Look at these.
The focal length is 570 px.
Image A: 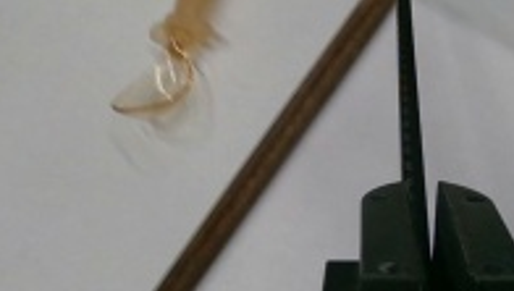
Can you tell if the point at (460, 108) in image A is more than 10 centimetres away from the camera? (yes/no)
yes
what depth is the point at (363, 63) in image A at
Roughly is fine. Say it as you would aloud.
twenty-three centimetres
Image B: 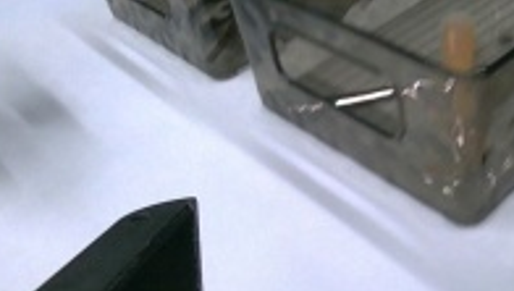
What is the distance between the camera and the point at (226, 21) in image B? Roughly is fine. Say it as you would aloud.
thirty-four centimetres
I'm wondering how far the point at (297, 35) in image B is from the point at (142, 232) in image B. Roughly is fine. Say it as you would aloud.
eighteen centimetres
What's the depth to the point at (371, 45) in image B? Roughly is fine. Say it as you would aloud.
twenty-one centimetres
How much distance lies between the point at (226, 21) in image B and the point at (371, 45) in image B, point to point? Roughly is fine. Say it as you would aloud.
fifteen centimetres
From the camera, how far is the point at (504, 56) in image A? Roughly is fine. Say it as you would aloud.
twenty-one centimetres
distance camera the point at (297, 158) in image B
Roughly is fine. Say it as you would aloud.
twenty-eight centimetres
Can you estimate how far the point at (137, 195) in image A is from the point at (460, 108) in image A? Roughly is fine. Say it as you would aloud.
twelve centimetres
